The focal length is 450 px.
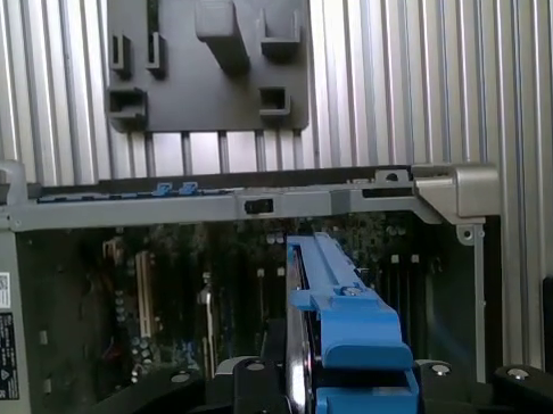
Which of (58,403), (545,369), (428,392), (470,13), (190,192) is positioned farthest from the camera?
(545,369)

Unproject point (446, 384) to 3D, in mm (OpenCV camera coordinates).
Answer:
(38, 39, 97)

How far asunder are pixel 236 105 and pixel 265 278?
0.182 metres

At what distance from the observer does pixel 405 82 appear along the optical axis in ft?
1.526

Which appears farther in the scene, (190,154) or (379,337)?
(190,154)

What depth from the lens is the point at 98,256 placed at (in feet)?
1.445

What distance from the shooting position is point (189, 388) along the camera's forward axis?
0.097 m

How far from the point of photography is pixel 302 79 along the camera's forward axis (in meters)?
0.460

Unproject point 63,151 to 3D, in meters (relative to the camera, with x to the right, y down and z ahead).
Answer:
(-0.226, -0.059, 0.476)

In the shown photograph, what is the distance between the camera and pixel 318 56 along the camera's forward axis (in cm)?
46.4

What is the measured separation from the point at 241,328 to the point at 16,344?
21.1cm

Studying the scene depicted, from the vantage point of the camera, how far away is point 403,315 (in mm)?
465

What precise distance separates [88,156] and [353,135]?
0.926ft

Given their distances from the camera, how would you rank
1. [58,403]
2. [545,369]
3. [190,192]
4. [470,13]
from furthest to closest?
[545,369] → [470,13] → [58,403] → [190,192]

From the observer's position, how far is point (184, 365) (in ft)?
1.557

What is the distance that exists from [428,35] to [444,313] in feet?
0.936

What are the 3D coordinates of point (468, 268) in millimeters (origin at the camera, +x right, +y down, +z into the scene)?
(144, 47, 330)

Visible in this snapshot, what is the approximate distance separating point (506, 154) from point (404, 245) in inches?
5.98

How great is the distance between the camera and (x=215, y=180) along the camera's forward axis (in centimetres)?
45.8

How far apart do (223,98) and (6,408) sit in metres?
0.324

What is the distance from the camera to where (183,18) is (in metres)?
0.457

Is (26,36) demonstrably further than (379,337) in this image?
Yes

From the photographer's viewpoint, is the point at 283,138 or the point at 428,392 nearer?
the point at 428,392
